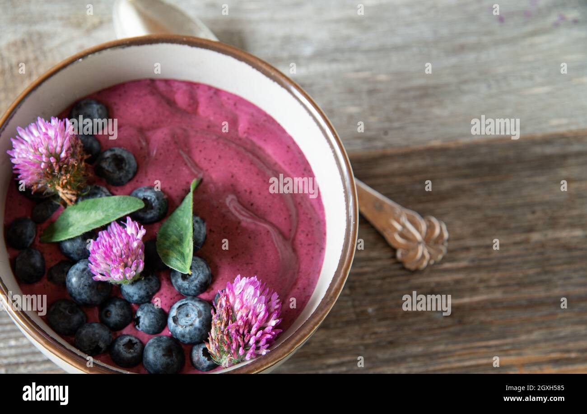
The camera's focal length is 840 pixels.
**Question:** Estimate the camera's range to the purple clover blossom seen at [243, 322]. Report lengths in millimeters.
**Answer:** 270mm or so.

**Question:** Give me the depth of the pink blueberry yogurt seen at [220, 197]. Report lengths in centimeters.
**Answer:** 29.9cm, roughly.

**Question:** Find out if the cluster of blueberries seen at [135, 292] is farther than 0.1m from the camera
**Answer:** yes

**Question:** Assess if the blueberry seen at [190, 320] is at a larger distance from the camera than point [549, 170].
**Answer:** no

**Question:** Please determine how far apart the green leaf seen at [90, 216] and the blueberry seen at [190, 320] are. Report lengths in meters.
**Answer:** They're about 0.048m apart.

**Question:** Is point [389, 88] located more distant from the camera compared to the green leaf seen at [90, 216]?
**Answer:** yes

